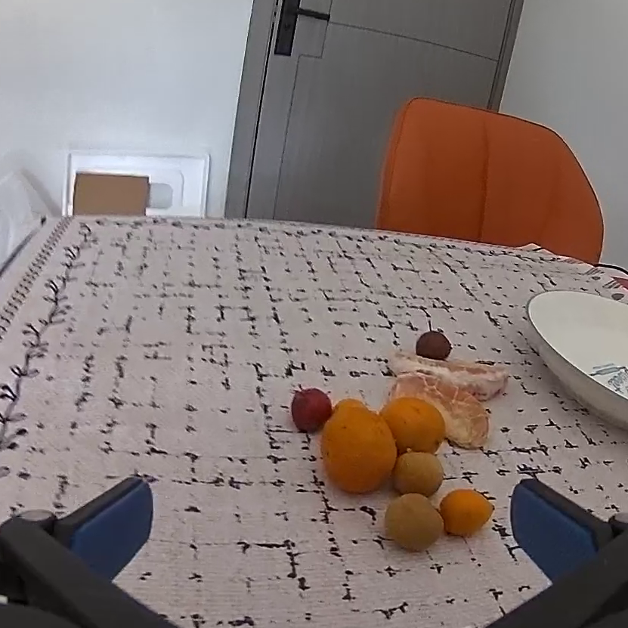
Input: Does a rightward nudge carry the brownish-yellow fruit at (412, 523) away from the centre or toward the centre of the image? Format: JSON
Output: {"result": "away from the centre"}
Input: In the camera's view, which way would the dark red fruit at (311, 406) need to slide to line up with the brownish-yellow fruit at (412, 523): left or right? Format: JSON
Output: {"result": "right"}
